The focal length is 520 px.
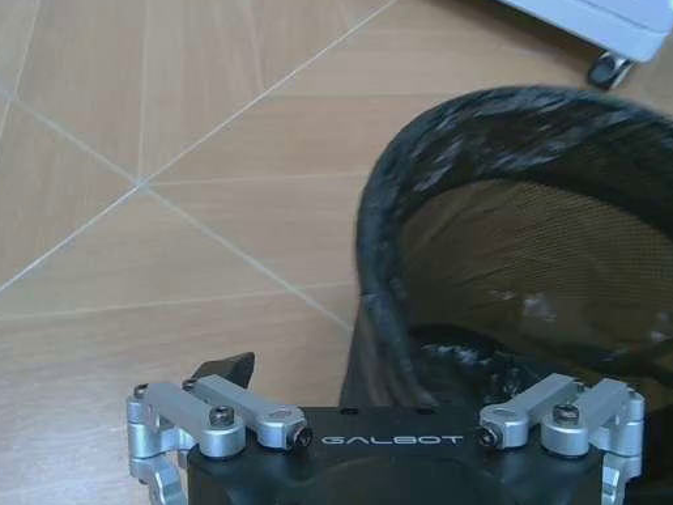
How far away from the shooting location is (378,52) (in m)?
0.726

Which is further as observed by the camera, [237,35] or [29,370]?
[237,35]

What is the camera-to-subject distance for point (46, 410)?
1.328ft

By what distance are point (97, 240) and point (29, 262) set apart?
0.197 ft

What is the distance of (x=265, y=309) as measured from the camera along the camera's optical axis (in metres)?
0.477

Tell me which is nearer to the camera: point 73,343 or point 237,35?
point 73,343

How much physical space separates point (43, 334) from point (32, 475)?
114 mm

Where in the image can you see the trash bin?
(556,251)

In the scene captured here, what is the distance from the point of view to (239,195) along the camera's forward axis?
0.550 metres

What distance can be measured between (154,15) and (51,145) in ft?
0.894

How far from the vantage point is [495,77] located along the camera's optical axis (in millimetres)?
729

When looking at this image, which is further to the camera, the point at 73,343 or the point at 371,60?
the point at 371,60

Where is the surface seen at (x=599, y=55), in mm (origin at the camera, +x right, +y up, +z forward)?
(415, 311, 791)

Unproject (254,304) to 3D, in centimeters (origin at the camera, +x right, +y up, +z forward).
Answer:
(-7.6, -4.8, 47.9)

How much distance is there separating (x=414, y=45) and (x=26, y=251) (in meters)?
0.572

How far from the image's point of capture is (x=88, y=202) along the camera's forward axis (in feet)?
1.713

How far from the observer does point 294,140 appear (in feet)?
1.990

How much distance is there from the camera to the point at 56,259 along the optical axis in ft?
1.576
